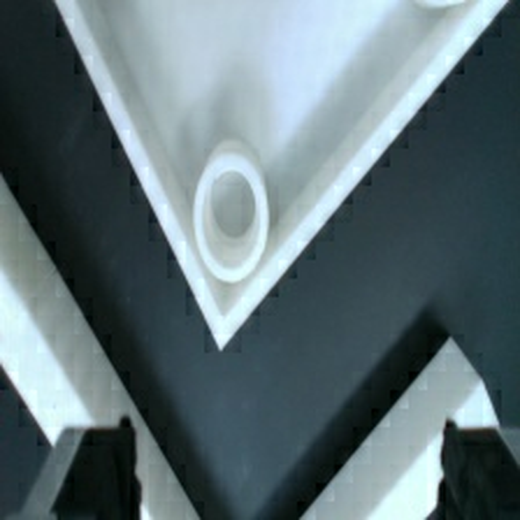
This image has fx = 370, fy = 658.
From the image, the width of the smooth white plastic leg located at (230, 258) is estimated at 3.2 centimetres.
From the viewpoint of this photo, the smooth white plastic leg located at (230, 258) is 16.9 centimetres away.
